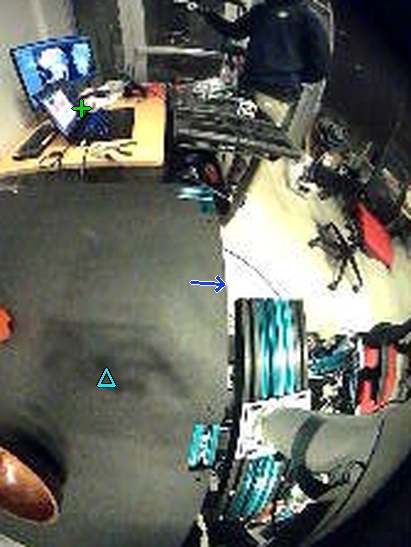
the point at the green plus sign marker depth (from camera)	526 millimetres
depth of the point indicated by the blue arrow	361 millimetres
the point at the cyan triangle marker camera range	246 millimetres
